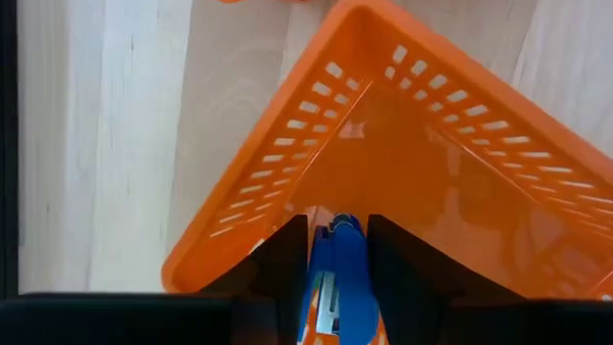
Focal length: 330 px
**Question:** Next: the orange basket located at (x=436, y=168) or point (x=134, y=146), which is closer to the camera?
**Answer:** Out of the orange basket located at (x=436, y=168) and point (x=134, y=146), closest to the camera is the orange basket located at (x=436, y=168).

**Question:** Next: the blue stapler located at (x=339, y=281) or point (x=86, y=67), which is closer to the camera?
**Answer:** Out of the blue stapler located at (x=339, y=281) and point (x=86, y=67), closest to the camera is the blue stapler located at (x=339, y=281).

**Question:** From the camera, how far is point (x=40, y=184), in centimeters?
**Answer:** Point (x=40, y=184) is at a depth of 19.1 centimeters.

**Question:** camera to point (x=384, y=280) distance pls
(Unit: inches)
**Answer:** The camera is separated from point (x=384, y=280) by 3.4 inches.

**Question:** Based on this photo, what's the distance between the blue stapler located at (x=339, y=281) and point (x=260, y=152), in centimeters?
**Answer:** Taking depth into account, the blue stapler located at (x=339, y=281) and point (x=260, y=152) are 4.4 centimeters apart.

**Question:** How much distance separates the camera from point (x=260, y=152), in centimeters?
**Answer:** Seen from the camera, point (x=260, y=152) lies at a depth of 10.2 centimeters.

